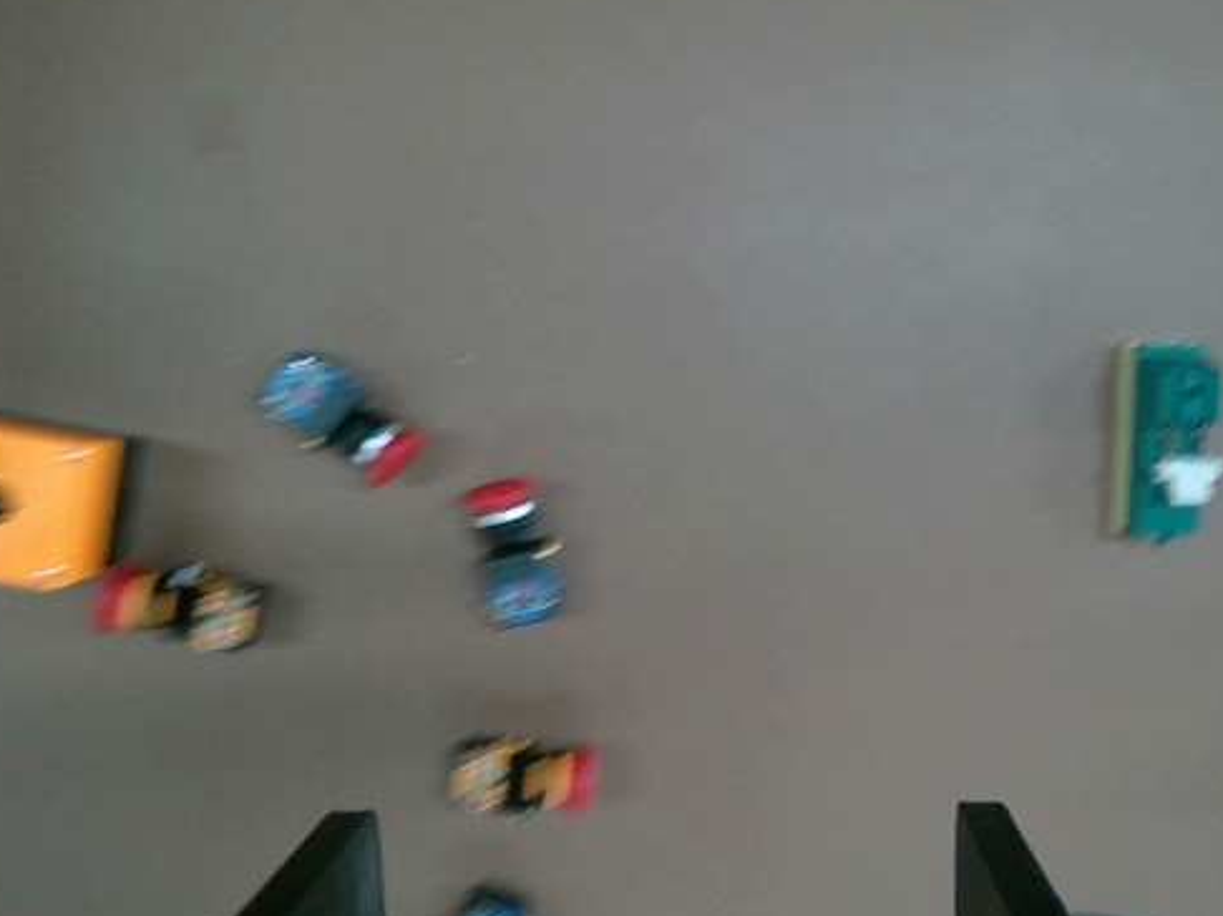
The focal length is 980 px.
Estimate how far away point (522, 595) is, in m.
0.538
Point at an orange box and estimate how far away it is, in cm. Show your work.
Location: (18, 497)
Opposite edges: (4, 585), (28, 424)
Apparent size = sqrt((28 - 4)**2 + (585 - 424)**2) = 163 px
Actual size ~ 7.8 cm
Depth = focal length * actual size / apparent size = 980 * 7.8 / 163 = 46.9 cm
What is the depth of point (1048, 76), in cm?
57.8
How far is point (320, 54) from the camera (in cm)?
51.3
